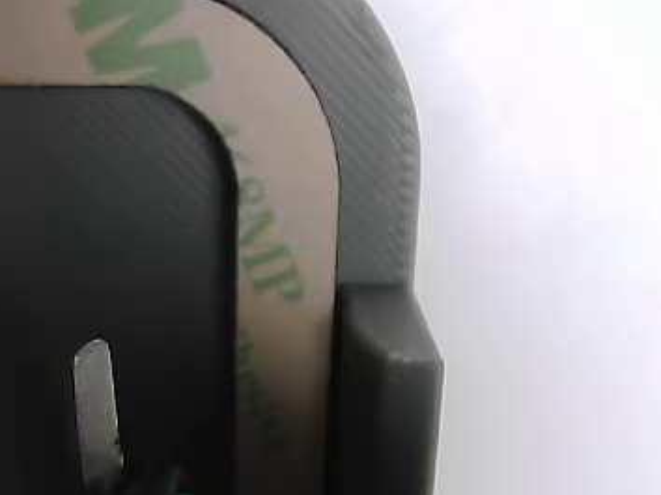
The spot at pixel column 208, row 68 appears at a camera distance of 13.8 centimeters.
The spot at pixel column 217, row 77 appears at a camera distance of 13.9 centimeters.
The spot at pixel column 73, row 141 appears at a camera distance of 14.2 centimeters.
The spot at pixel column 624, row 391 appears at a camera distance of 21.5 centimeters.
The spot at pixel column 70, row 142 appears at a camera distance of 14.2 centimeters.
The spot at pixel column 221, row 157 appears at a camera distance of 14.3 centimeters.
